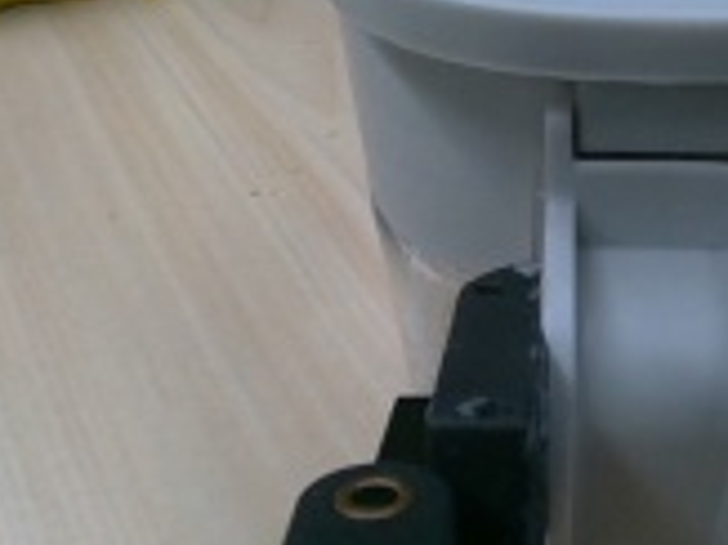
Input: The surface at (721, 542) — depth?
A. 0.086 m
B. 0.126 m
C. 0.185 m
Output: A. 0.086 m
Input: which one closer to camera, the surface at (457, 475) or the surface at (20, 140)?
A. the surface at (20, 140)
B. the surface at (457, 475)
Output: B. the surface at (457, 475)
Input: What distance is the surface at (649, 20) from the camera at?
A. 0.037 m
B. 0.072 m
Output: B. 0.072 m
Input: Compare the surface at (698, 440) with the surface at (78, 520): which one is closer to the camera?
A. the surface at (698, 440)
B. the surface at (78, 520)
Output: A. the surface at (698, 440)
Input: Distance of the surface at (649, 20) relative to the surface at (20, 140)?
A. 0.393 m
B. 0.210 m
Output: B. 0.210 m
